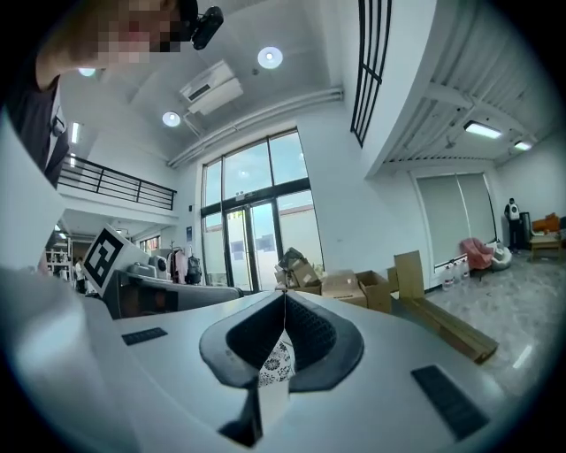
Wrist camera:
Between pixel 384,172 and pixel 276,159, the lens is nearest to pixel 384,172.
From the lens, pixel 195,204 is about 3.69 metres away.
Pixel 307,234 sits 2.93 metres from the camera.
